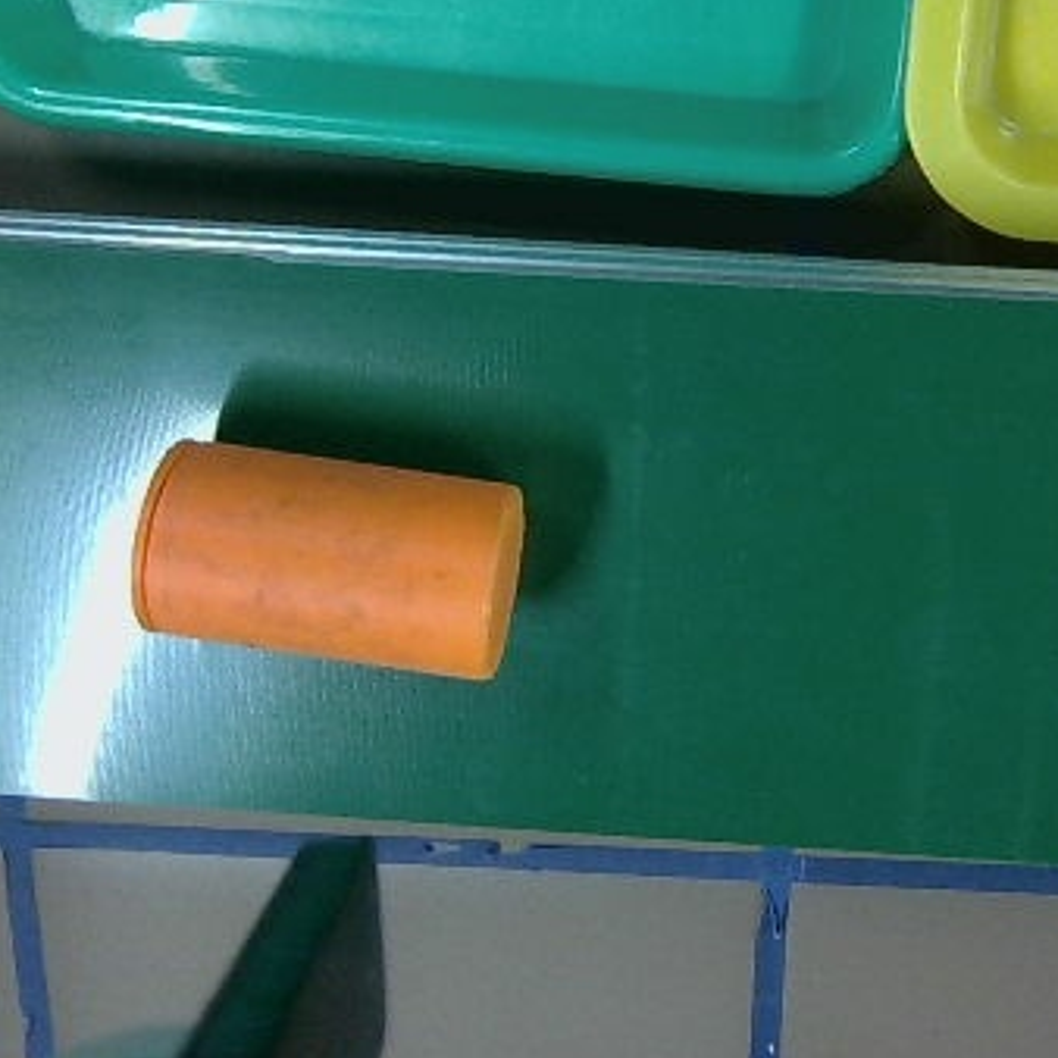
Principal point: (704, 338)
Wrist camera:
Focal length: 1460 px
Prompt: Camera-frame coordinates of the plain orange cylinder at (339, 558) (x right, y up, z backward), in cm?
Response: (-8.0, -4.9, -32.1)

